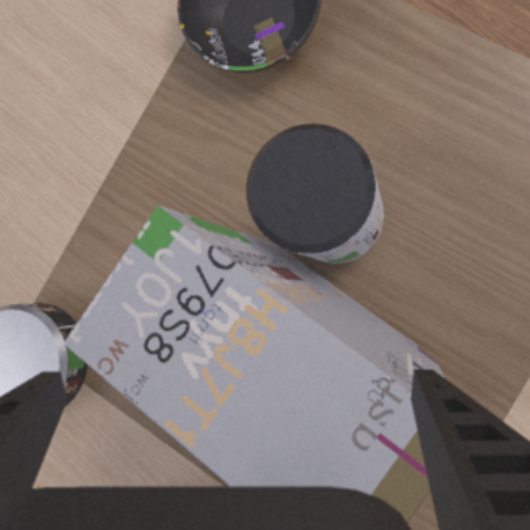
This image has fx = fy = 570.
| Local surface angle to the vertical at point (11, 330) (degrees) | 90 |
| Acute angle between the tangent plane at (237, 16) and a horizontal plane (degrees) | 0 |
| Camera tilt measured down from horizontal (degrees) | 76 |
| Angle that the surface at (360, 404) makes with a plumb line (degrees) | 90 |
